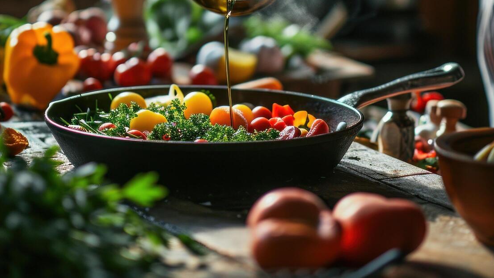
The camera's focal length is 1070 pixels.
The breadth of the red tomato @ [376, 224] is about 0.061 m.
